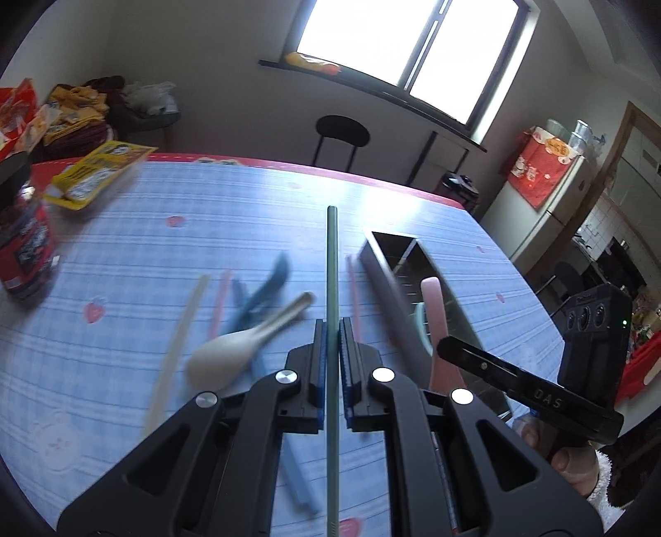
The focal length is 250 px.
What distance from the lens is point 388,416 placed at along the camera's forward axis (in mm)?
66

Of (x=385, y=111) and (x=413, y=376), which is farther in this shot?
(x=385, y=111)

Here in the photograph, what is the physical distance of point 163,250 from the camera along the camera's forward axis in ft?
0.806

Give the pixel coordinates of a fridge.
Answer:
(553, 198)

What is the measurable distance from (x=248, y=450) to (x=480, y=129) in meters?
2.021

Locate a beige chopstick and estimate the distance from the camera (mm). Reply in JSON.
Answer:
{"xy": [177, 338], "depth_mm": 187}

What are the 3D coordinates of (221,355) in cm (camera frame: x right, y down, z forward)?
(-8.4, 6.9, 17.4)

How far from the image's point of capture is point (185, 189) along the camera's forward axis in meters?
0.334

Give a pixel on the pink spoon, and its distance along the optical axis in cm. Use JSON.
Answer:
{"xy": [433, 305], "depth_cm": 19.1}

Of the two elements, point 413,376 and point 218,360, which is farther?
point 413,376

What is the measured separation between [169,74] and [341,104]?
32.43 inches

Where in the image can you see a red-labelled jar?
(21, 248)

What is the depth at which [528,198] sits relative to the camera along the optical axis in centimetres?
135.2

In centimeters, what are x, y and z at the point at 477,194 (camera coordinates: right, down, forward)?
(83.9, -40.0, 123.7)

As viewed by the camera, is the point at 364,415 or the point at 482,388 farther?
the point at 482,388

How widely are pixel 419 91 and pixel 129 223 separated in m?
1.604

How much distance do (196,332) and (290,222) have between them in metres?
0.208

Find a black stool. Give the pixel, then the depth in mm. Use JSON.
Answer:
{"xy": [340, 137], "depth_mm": 1015}

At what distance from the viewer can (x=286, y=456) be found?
151mm

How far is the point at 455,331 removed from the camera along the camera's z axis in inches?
10.77

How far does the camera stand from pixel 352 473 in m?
0.152

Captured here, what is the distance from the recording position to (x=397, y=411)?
0.204 feet

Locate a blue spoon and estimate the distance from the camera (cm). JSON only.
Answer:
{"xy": [272, 280], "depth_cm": 23.6}
